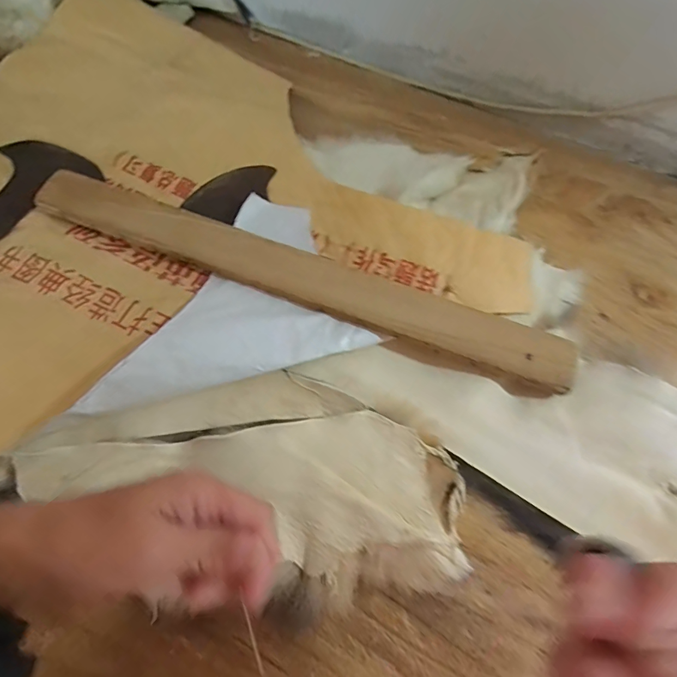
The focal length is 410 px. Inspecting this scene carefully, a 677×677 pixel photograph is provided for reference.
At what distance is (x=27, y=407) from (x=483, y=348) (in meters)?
0.361

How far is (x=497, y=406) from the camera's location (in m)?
0.323

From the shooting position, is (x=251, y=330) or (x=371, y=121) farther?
(x=371, y=121)

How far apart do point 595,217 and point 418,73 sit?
27.1 cm

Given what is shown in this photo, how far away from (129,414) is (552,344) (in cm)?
33.2

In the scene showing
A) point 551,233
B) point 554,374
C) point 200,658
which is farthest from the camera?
point 551,233

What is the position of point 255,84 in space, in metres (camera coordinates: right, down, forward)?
(-0.096, -0.296, 0.477)

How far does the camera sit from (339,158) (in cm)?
44.0

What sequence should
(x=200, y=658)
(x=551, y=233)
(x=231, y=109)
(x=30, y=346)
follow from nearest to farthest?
(x=200, y=658) < (x=30, y=346) < (x=551, y=233) < (x=231, y=109)

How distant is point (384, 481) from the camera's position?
0.977 ft

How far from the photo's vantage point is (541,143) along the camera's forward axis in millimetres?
466

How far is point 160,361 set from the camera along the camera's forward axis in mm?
314

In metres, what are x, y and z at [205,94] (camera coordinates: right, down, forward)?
(-0.150, -0.276, 0.462)

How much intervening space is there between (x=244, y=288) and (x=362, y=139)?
0.763ft

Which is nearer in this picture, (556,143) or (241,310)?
(241,310)

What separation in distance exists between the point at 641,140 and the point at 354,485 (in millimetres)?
477

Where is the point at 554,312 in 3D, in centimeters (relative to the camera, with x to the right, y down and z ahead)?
(19.3, -2.4, 36.7)

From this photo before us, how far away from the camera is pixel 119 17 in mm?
495

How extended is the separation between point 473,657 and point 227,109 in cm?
54.4

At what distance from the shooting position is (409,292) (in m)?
0.346

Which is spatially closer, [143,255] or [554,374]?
[554,374]

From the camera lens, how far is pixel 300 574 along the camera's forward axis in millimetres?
276

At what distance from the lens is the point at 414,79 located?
0.510 metres
